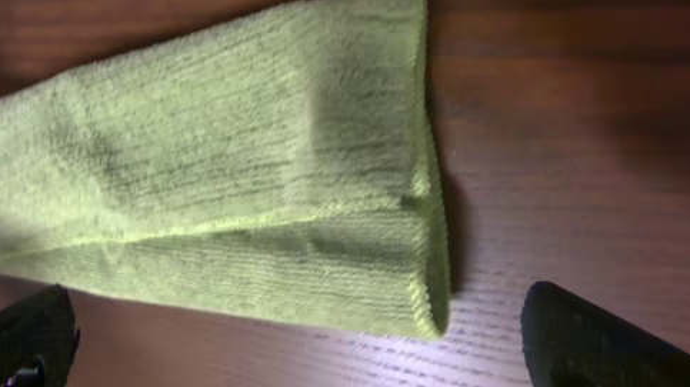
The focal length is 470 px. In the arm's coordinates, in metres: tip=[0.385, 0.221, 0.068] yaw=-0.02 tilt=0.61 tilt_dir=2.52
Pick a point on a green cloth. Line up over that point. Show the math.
Green cloth: at (202, 176)
Where the gripper would land: (385, 246)
Error right in the image: about -0.070 m
Error up in the image: about 0.017 m
Image right, in the arm's axes = (cos(yaw), sin(yaw)) = (cos(-0.02), sin(-0.02)) = (1.000, -0.020)
Image up, in the arm's axes = (-sin(yaw), cos(yaw)) = (0.020, 1.000)
Move = error right * image right + error up * image up = -0.070 * (1.000, -0.020) + 0.017 * (0.020, 1.000) = (-0.070, 0.018) m
Goal = tip + move = (0.385, 0.221) + (-0.070, 0.018) = (0.315, 0.239) m
Length of the move = sqrt((-0.070)^2 + 0.018^2) = 0.072 m
Lined up already (within 0.02 m)? 0.072 >= 0.02, so no
